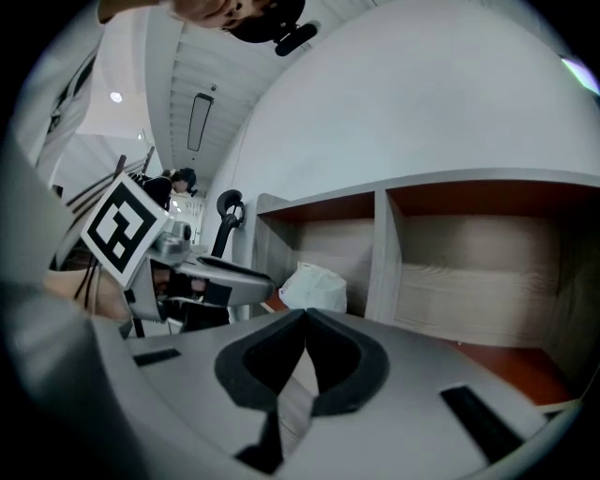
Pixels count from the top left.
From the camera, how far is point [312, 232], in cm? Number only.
38.7
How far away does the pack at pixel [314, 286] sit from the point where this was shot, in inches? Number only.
8.9
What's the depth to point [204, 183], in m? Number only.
3.706
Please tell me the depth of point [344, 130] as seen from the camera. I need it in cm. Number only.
33.7
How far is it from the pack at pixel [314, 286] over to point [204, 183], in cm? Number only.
495.1
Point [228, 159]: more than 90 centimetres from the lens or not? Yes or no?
Yes.
